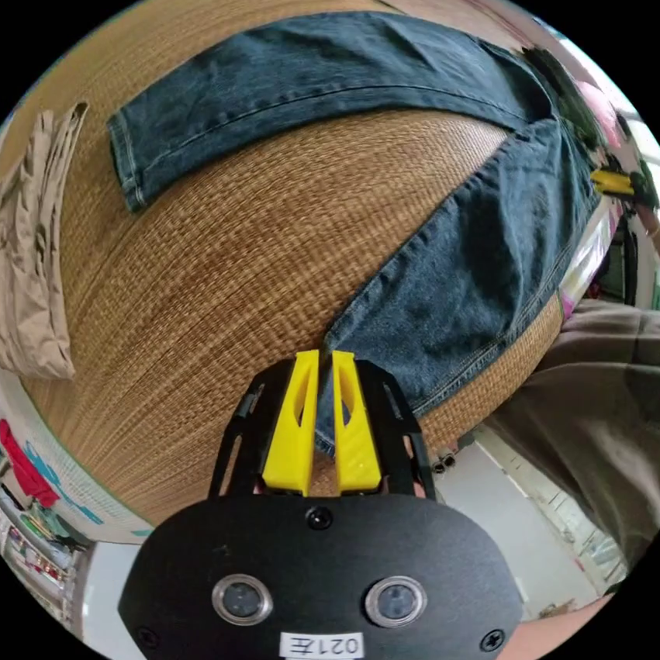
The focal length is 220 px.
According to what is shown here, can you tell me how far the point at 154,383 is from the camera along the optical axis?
190 mm

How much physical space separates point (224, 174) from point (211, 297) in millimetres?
118

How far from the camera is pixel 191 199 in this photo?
162 millimetres

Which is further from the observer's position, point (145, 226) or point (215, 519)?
point (145, 226)

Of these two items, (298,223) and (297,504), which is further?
(298,223)

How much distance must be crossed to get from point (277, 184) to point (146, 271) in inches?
6.04

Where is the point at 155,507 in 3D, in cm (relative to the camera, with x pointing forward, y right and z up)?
(22.8, -31.9, -31.2)

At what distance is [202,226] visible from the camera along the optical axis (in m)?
0.171

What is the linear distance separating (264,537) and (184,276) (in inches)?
8.40

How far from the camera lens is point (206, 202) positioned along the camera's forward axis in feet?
0.542

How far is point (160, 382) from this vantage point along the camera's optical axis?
0.191 metres

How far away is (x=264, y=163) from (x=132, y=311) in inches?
7.91

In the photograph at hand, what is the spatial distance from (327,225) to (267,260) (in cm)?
6.3

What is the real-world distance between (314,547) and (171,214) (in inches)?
10.06

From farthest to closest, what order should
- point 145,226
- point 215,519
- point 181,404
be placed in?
point 181,404, point 145,226, point 215,519

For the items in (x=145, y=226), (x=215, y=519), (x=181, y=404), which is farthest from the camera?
(x=181, y=404)

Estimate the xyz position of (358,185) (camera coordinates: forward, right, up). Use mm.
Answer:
(182, 27, 136)

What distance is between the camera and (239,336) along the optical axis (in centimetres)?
19.6

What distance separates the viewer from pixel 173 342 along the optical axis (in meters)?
0.189

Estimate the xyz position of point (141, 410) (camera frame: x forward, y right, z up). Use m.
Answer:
(0.191, -0.227, -0.091)

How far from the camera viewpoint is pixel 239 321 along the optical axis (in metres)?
0.194

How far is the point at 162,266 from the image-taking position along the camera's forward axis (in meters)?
0.172
